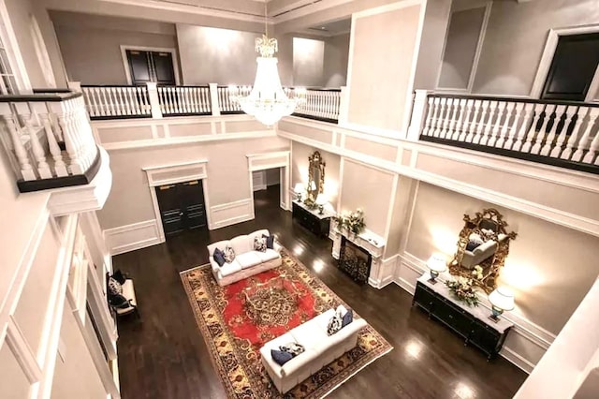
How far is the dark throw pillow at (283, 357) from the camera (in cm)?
410.9
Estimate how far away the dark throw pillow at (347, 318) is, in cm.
479.7
